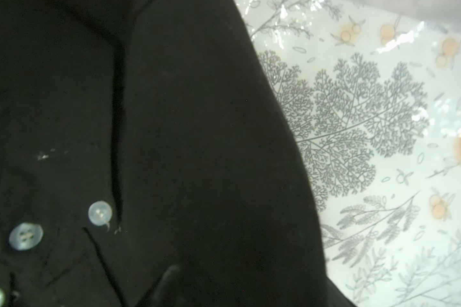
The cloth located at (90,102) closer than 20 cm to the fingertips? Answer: yes
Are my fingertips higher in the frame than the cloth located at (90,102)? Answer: no
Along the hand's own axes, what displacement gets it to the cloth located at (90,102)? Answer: left: 7.8 cm, up: 6.1 cm and forward: 4.9 cm
